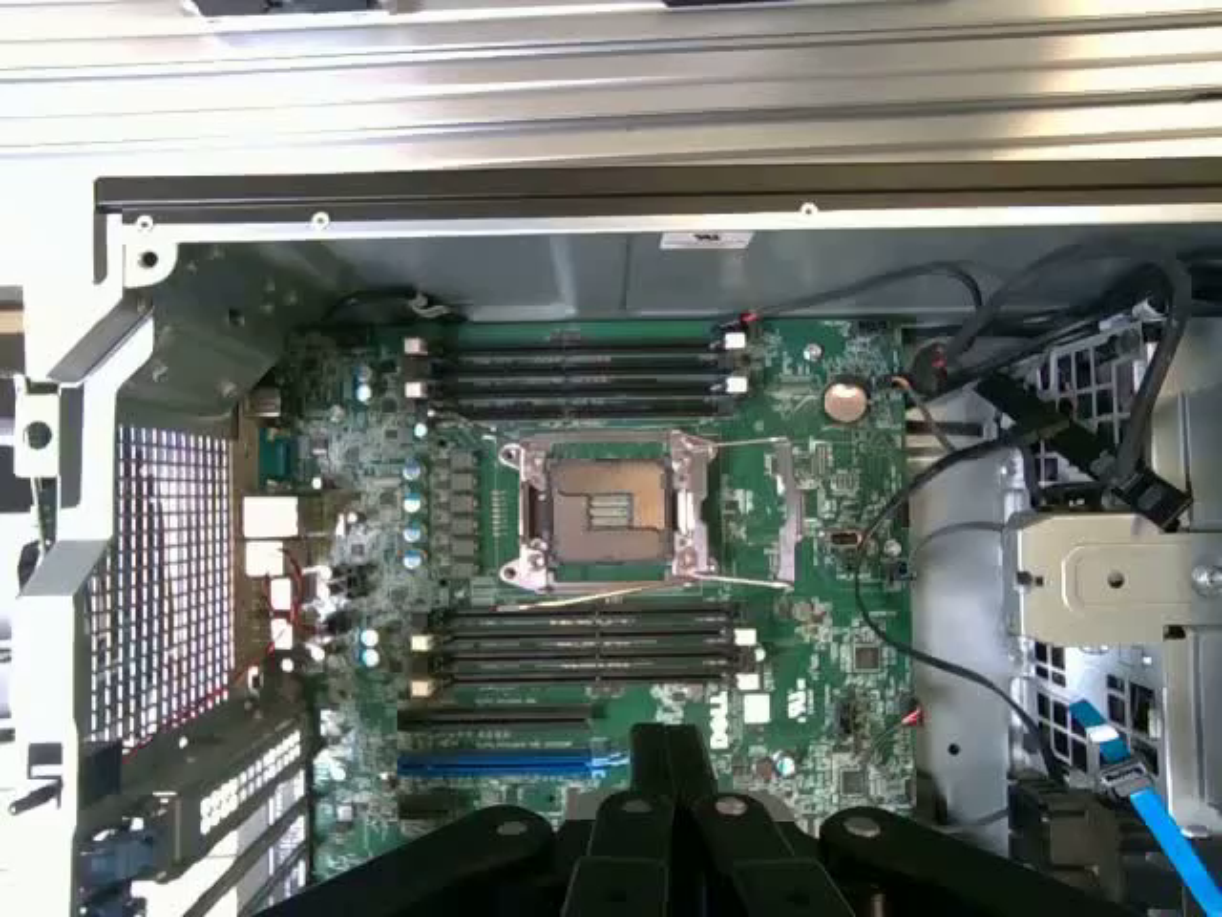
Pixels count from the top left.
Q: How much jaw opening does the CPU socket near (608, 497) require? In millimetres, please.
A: roughly 85mm
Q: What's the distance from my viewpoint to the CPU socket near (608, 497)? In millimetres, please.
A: roughly 358mm
